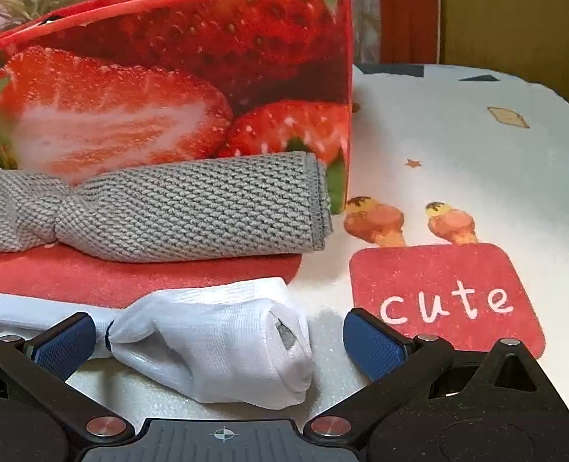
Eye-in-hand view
Q: What is the depth separation between the surface at <218, 398> and the sliced strawberry near <156, 93>, the farther of the two?
A: 6.0 centimeters
Q: I'd like to know which is nearer the camera: the surface at <148, 122> or the surface at <130, 378>.
A: the surface at <130, 378>
Q: Now determine: the surface at <296, 70> or the surface at <14, 160>, which is farther from the camera?
A: the surface at <14, 160>
Q: Depth comparison between the surface at <221, 350> and the surface at <253, 182>: which is farther?
A: the surface at <253, 182>
Q: how far is the surface at <253, 182> from the sliced strawberry near <156, 93> in real life
A: 6.9 centimeters
